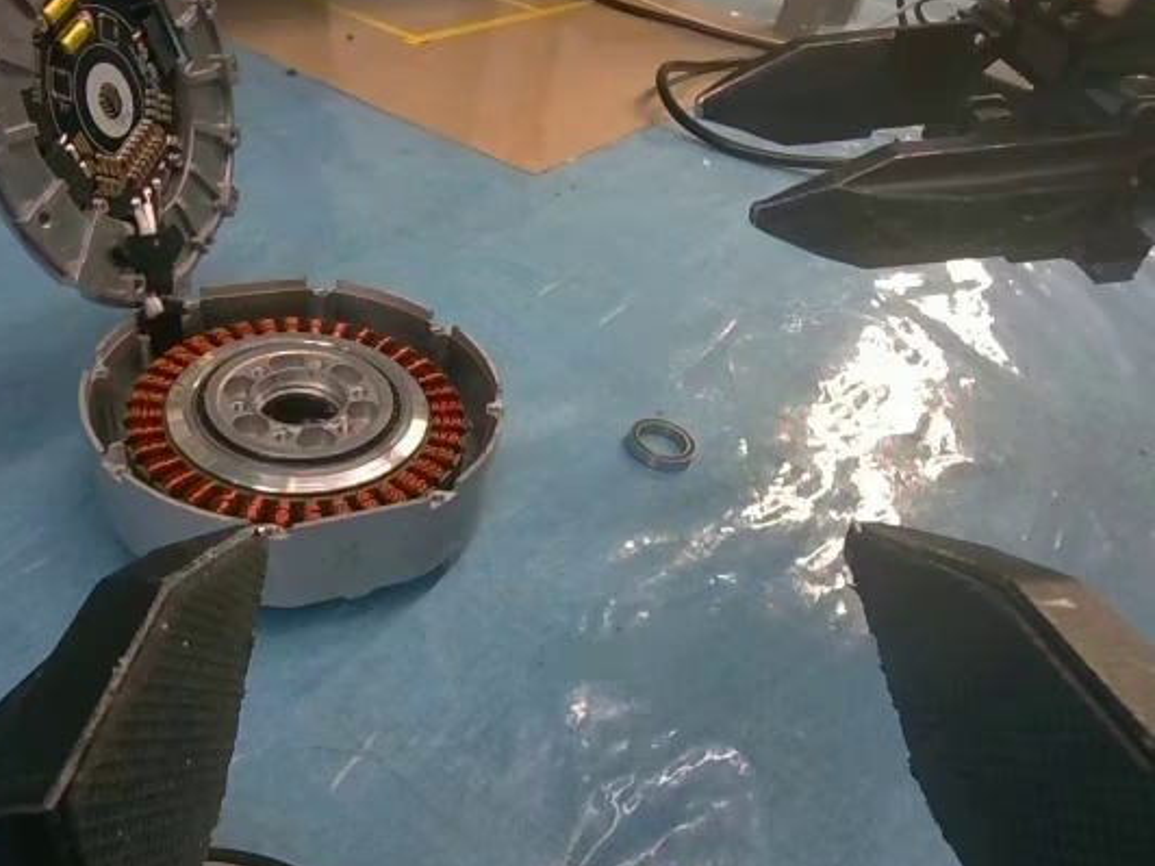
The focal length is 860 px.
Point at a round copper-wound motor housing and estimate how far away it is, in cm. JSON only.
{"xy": [326, 417], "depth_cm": 20.4}
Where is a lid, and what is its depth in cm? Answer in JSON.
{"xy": [92, 68], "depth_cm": 18.7}
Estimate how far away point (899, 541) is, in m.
0.09
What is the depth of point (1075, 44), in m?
0.19
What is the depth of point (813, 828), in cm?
16.6
